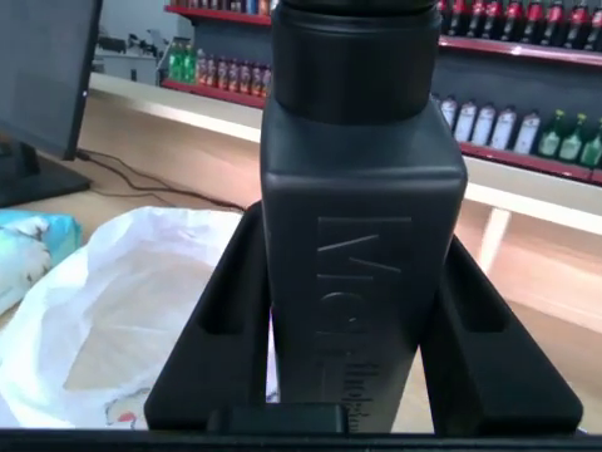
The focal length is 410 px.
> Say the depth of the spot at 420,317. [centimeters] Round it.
approx. 9 cm
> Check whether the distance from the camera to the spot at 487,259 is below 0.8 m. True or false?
true
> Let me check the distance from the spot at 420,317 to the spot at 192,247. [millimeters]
approx. 424 mm
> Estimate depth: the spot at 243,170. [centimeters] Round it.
approx. 73 cm
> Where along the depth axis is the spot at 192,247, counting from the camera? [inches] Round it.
approx. 19 in
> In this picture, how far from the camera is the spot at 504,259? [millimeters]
approx. 548 mm
